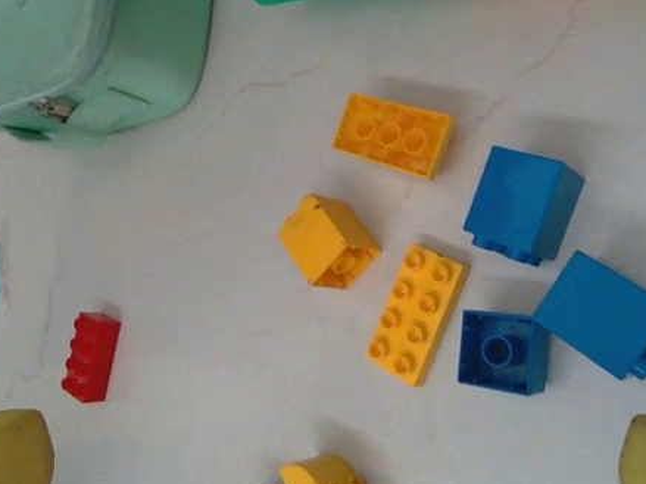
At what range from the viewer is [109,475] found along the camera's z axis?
43.8 cm

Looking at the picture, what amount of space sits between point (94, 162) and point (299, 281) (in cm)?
26.9

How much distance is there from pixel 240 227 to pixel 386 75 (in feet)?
0.445

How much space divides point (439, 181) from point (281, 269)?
114 millimetres

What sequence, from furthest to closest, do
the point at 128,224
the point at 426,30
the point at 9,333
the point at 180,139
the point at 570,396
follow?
the point at 9,333 > the point at 128,224 > the point at 180,139 > the point at 426,30 > the point at 570,396

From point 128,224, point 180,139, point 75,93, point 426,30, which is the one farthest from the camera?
point 128,224

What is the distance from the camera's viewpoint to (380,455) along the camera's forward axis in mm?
294

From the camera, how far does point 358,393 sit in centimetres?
30.7

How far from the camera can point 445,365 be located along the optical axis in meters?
0.278

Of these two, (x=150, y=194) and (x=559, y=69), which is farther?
(x=150, y=194)

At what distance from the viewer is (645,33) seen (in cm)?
23.9

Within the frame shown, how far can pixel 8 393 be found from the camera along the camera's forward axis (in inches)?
22.02

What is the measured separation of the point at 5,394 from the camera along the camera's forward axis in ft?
1.841

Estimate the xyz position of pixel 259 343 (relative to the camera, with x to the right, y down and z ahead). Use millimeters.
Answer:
(-39, 62, 357)

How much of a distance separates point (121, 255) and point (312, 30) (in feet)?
0.772

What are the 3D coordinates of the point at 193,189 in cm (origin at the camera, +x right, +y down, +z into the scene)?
(-9.3, -3.8, 41.7)

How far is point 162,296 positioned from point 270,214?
11.7 centimetres

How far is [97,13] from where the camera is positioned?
0.360 metres

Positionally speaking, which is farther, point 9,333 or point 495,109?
point 9,333

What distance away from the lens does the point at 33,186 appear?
58.0 centimetres

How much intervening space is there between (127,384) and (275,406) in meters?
0.154

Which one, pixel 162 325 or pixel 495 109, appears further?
pixel 162 325

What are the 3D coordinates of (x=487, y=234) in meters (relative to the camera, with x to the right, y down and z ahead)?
(0.069, -0.003, 0.240)
